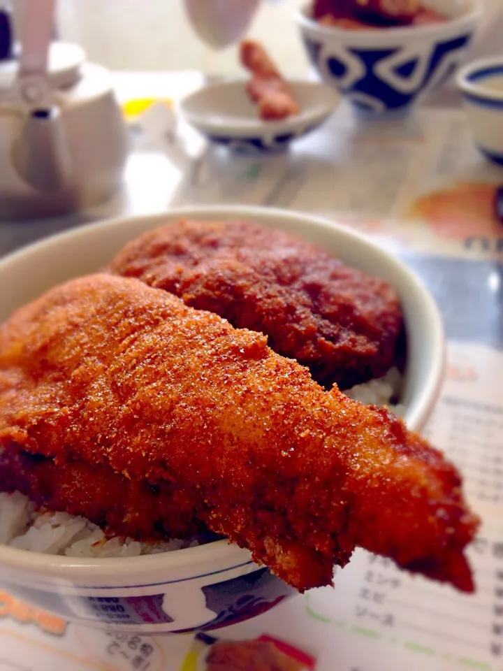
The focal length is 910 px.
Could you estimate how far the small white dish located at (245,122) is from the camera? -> 711 millimetres
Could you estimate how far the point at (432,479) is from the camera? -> 364 millimetres
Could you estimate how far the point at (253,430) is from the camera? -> 379 millimetres
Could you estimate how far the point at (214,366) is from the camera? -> 391 millimetres
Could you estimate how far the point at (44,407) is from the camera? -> 405 millimetres
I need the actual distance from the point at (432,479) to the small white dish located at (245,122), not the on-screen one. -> 420 millimetres
